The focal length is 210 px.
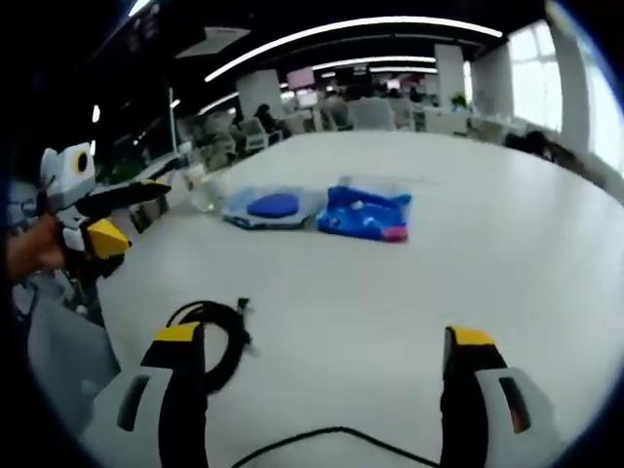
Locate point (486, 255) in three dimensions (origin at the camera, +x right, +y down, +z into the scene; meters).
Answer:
(0.217, 0.024, 0.210)

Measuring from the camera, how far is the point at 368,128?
1.917m

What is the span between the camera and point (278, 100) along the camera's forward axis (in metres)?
4.067

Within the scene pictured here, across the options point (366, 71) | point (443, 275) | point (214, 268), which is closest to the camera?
point (443, 275)

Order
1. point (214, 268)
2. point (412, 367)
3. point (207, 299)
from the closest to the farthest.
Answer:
1. point (412, 367)
2. point (207, 299)
3. point (214, 268)

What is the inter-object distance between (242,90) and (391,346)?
5.697 meters

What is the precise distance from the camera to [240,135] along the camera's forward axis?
3.038m

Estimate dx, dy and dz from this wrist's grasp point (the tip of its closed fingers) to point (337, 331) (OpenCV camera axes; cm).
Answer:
(0.4, 3.3, 5.3)

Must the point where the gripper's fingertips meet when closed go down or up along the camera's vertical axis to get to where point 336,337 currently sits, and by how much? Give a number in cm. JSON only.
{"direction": "down", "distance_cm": 3.7}

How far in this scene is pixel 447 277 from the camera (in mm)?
202

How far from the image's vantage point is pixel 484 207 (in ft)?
0.954

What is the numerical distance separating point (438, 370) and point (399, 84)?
5.897 metres

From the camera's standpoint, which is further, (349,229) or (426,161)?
(426,161)

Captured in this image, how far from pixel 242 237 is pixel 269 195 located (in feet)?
0.394

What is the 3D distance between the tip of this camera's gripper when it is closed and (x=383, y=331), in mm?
71

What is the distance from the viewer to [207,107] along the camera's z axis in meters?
3.926

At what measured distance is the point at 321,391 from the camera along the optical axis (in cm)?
13.5

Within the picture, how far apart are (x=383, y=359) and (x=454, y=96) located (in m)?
3.855

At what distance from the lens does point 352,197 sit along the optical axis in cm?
30.9

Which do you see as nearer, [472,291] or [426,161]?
[472,291]

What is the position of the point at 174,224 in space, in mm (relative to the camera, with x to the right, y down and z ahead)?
(-384, -33, 438)

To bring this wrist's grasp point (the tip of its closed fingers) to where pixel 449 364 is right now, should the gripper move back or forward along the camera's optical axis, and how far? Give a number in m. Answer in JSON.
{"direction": "back", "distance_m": 0.060}

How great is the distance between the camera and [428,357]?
0.460ft

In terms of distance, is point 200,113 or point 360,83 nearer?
point 360,83

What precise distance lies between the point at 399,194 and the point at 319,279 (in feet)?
0.555

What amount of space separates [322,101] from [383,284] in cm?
386.0

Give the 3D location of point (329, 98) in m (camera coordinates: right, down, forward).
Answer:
(0.135, -2.539, 3.178)
